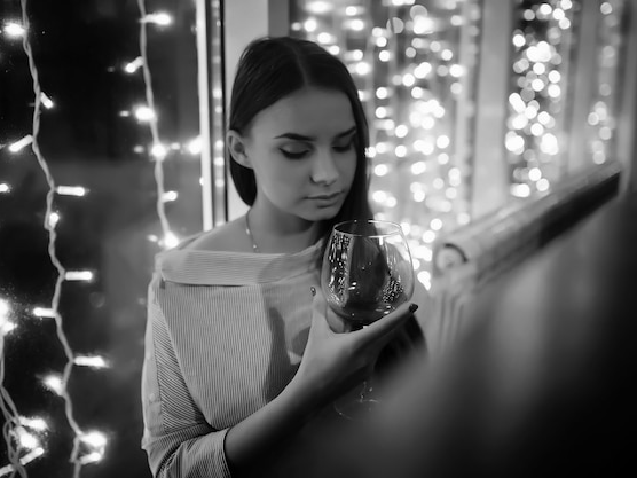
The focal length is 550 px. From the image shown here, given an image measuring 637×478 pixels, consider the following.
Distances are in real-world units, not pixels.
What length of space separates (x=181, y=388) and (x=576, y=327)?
0.61m

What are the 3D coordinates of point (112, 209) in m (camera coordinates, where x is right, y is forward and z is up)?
(-0.43, 1.15, 0.06)

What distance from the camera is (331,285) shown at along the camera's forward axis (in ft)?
2.38

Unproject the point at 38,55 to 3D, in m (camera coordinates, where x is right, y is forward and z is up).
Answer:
(-0.47, 0.92, 0.31)

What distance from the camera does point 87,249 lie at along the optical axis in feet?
3.67

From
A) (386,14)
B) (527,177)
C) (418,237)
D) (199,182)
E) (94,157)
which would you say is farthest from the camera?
(527,177)

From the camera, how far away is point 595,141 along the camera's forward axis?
480 centimetres

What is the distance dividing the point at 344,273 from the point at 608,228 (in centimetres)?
125

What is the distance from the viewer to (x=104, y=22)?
3.49 ft

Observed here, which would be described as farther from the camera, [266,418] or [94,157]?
[94,157]

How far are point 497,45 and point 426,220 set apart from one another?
3.48ft

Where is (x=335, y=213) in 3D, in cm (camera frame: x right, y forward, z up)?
(3, 89, 4)

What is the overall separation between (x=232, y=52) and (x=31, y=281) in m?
0.63

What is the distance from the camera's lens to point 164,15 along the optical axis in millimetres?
1165

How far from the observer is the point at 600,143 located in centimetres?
492

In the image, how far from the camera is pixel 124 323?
1223mm

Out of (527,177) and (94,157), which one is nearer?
(94,157)

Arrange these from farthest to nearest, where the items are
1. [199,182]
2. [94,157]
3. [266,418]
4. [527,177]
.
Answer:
[527,177] > [199,182] > [94,157] > [266,418]

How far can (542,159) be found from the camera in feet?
12.6

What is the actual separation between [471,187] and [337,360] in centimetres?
267

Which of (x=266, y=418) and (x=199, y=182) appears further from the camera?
(x=199, y=182)

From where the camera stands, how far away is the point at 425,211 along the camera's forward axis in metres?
2.83

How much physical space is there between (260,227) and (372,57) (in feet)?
4.73
